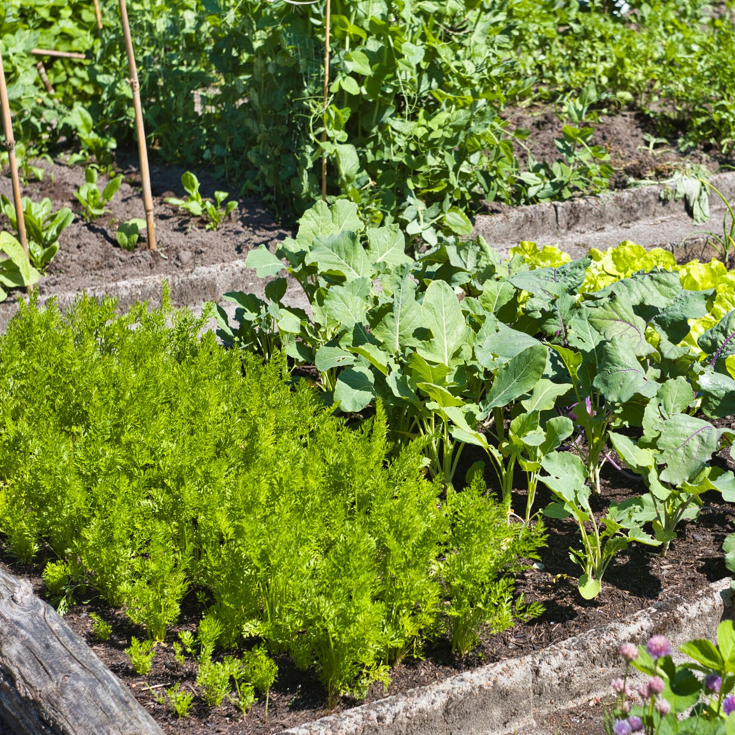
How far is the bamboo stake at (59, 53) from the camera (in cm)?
505.3
